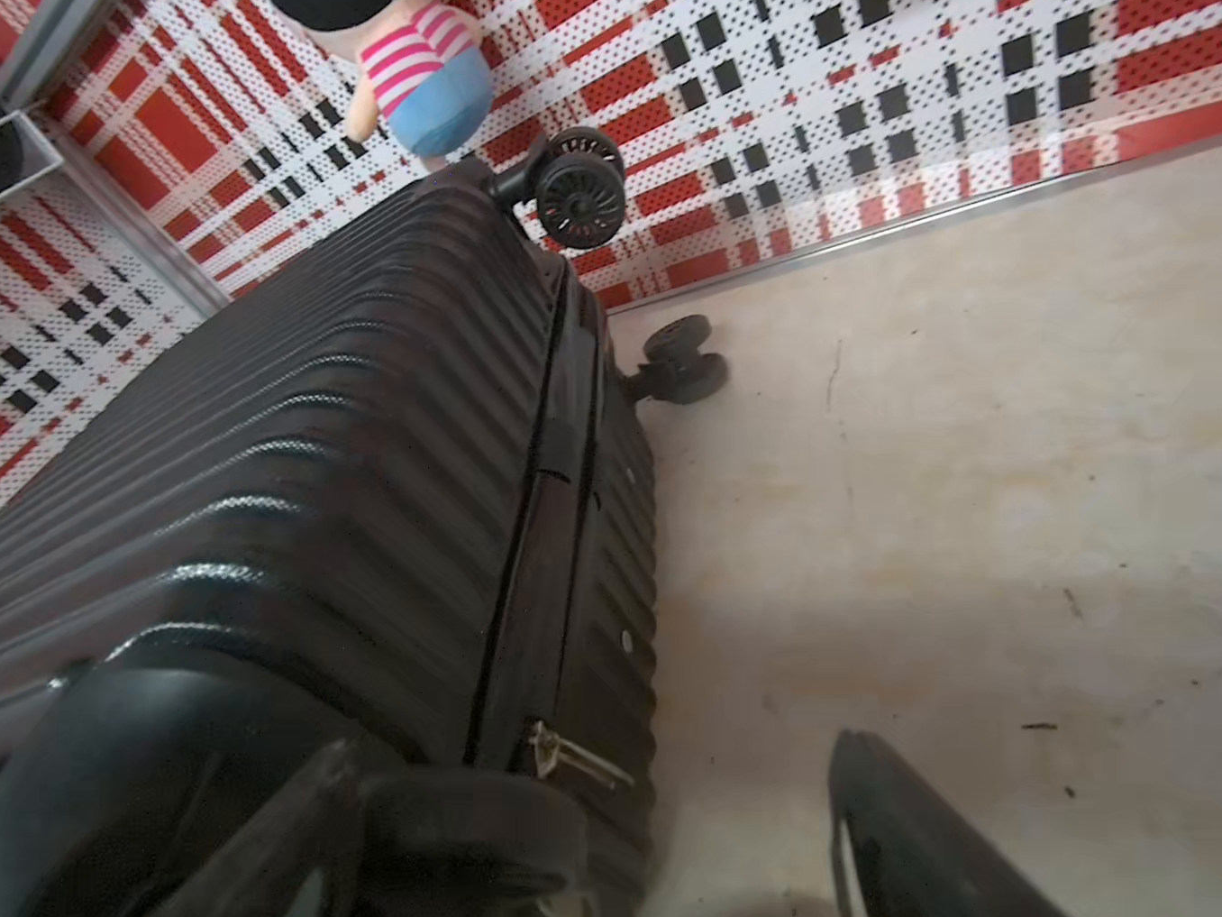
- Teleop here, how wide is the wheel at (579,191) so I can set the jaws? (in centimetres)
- 4.9 centimeters
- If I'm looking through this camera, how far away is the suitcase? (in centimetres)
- 17.0 centimeters
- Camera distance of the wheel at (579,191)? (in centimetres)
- 33.9 centimeters
